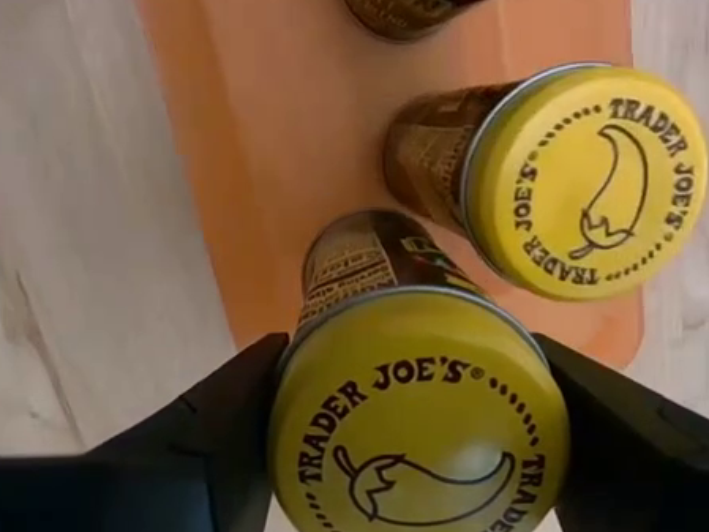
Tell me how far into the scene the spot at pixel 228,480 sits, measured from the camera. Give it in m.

0.067 metres

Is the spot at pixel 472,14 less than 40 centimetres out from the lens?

yes

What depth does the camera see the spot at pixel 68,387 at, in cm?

21.6 centimetres

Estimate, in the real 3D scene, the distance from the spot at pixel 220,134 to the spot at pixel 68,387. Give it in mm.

124 millimetres

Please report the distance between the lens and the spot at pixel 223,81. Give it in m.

0.190 metres

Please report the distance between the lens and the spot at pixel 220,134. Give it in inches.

7.7 inches

